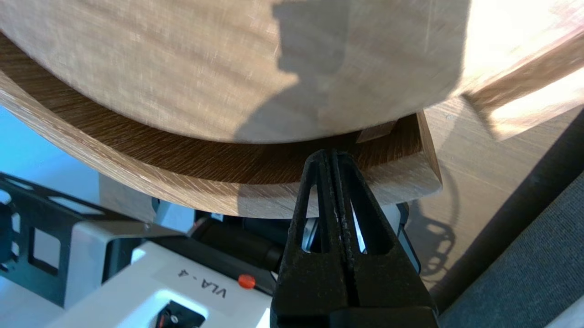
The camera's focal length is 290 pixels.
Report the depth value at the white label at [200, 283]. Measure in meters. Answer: About 0.343 meters
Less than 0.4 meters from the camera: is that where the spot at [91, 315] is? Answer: Yes
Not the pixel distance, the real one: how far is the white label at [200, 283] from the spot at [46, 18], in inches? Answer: About 11.4 inches
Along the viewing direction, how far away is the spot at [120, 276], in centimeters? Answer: About 31.9 centimeters
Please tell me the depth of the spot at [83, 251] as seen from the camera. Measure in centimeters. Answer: About 38.4 centimeters
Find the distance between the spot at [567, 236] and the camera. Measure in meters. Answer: About 0.480 meters
